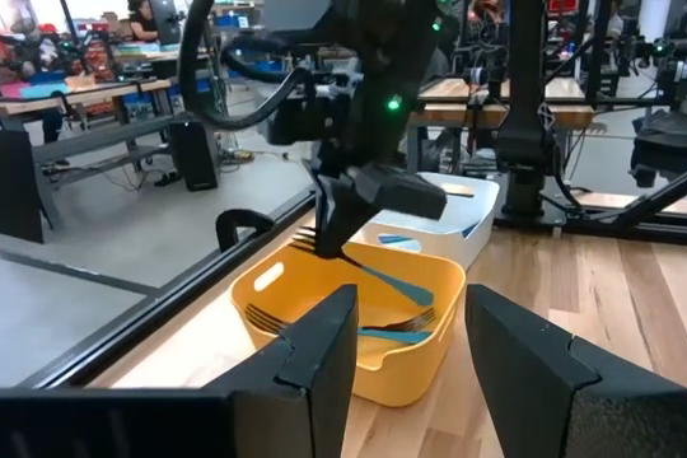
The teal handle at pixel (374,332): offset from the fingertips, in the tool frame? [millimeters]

left 16 mm, down 190 mm, forward 272 mm

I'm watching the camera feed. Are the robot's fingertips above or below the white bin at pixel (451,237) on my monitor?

below

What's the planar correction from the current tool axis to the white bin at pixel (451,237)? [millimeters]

right 70 mm, down 110 mm

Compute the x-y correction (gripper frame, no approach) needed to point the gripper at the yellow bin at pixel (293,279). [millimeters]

left 108 mm, down 153 mm

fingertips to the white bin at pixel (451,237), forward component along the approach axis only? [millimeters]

approximately 342 mm

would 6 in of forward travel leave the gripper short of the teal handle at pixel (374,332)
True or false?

true

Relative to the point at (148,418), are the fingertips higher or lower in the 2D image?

higher

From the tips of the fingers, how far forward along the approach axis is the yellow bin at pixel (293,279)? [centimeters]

approximately 32.2 cm

